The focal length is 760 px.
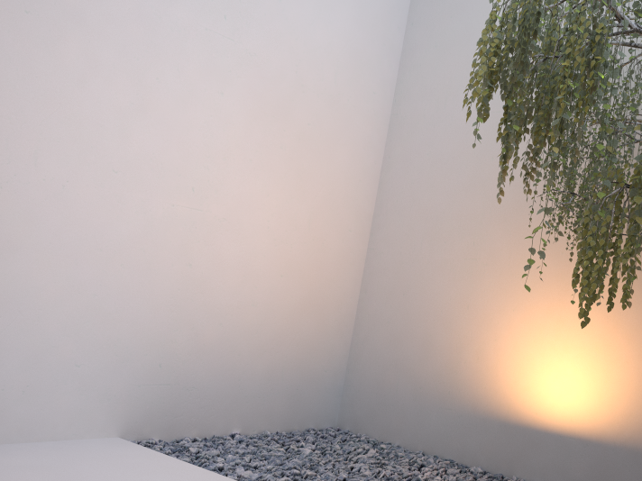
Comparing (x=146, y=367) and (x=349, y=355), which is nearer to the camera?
(x=146, y=367)

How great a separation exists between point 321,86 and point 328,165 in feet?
1.48

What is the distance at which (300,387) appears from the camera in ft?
15.1

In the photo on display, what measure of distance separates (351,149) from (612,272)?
2584 mm

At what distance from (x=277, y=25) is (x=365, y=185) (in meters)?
1.11

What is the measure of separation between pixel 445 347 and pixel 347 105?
158 centimetres

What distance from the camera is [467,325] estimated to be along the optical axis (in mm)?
4274

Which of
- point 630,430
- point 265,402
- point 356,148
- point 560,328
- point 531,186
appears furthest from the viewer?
point 356,148

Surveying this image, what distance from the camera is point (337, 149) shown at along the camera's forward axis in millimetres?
4662

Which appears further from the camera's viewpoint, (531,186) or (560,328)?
(531,186)

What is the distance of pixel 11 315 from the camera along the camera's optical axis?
3.45 metres

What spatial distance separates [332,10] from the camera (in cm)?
455

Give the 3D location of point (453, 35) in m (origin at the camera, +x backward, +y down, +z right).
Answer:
(-4.72, -1.27, 0.80)

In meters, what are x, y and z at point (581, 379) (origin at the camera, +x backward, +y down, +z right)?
(-3.72, 0.72, 1.34)

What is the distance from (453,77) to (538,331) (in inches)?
66.8

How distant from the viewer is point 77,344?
3643 mm

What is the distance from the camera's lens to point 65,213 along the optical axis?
11.7ft

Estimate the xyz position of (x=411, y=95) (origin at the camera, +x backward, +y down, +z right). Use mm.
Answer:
(-4870, -921, 562)

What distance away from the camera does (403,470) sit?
3.78 m

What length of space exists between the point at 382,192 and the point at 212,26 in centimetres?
149

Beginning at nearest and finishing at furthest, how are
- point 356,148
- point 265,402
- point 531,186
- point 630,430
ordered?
point 630,430, point 531,186, point 265,402, point 356,148

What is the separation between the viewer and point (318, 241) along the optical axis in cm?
461

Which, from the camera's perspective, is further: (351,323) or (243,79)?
(351,323)
